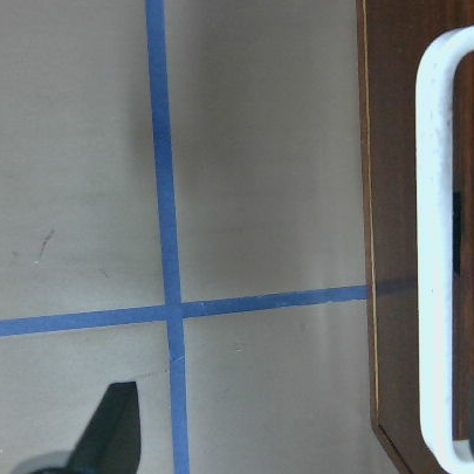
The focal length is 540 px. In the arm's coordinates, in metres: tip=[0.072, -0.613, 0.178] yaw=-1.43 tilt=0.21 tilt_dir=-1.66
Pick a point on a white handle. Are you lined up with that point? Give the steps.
White handle: at (438, 64)
Spot straight below the gripper: (221, 243)
Gap right in the image ≈ 0.054 m
Gap up in the image ≈ 0.095 m
Image right, in the arm's axes = (cos(yaw), sin(yaw)) = (cos(-1.43), sin(-1.43)) = (0.140, -0.990)
Image up, in the arm's axes = (-sin(yaw), cos(yaw)) = (0.990, 0.140)
Move = gap right × image right + gap up × image up = 0.054 × (0.140, -0.990) + 0.095 × (0.990, 0.140) = (0.102, -0.040) m
Target = tip + move = (0.072, -0.613) + (0.102, -0.040) = (0.174, -0.653) m
Length of the move = √(0.102² + (-0.040)²) = 0.110 m
Lined up (within 0.02 m)? 0.110 ≥ 0.02, so no
